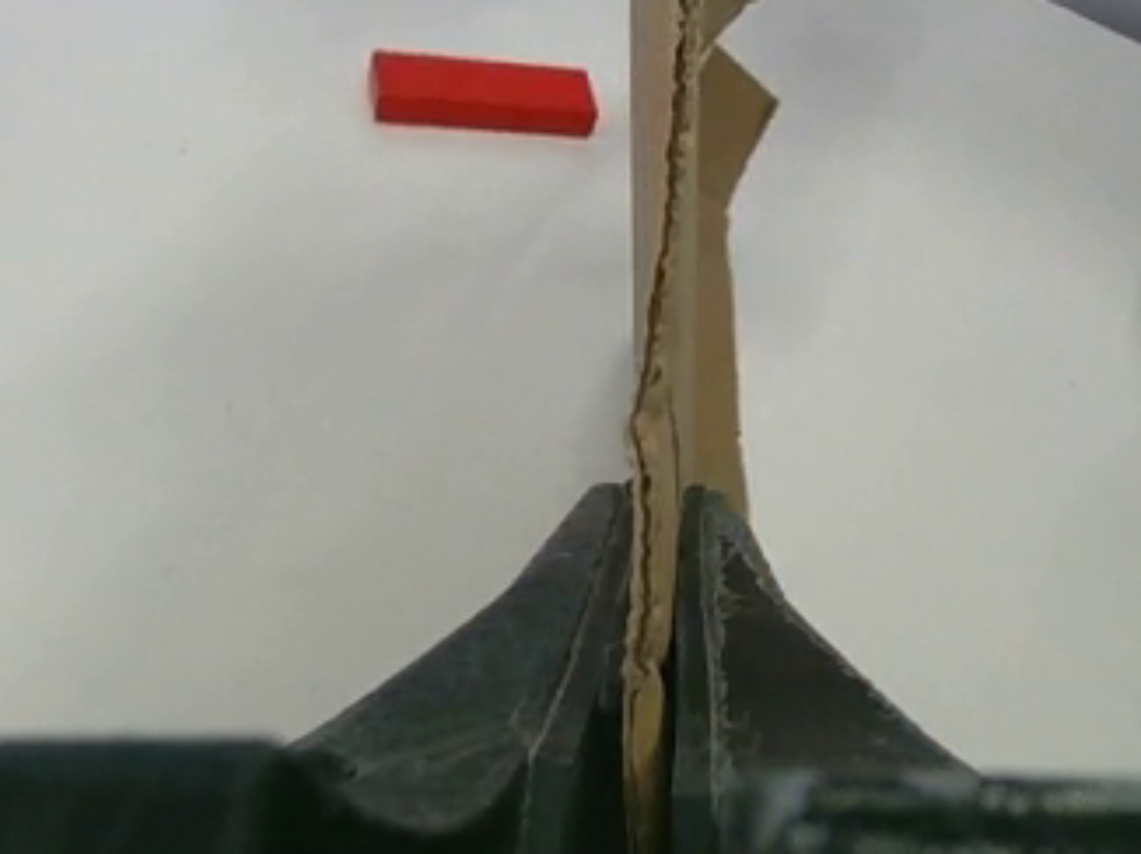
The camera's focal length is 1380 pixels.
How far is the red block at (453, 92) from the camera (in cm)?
53.0
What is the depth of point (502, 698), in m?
0.086
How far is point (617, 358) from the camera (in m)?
0.474
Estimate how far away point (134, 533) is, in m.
0.375
